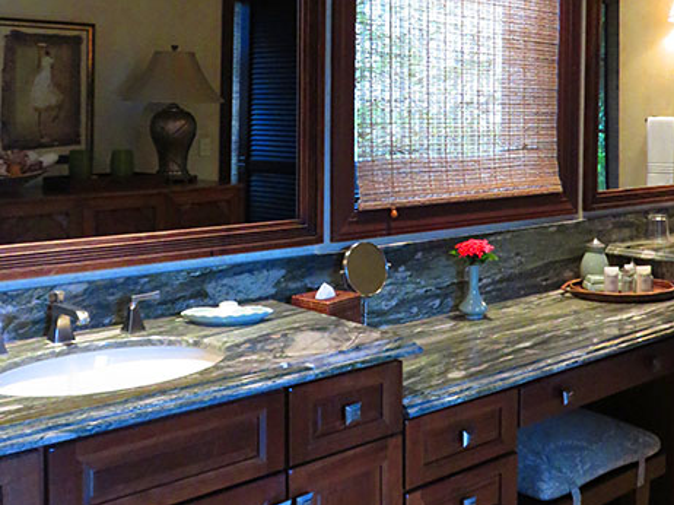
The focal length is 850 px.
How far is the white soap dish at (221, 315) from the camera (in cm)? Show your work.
Edges: (180, 313), (272, 313)
True size ≈ 21.8 cm
Apparent size = 272 - 180 = 92 px
Depth = focal length · true size / apparent size = 850 · 21.8 / 92 = 201.4 cm
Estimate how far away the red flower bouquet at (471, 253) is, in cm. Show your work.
Edges: (452, 253), (494, 249)
True size ≈ 12.7 cm
Apparent size = √((494 - 452)² + (253 - 249)²) = 42 px
Depth = focal length · true size / apparent size = 850 · 12.7 / 42 = 257.0 cm
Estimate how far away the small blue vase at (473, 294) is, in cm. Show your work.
Edges: (468, 265), (476, 320)
True size ≈ 17.2 cm
Apparent size = √((476 - 468)² + (320 - 265)²) = 56 px
Depth = focal length · true size / apparent size = 850 · 17.2 / 56 = 261.1 cm
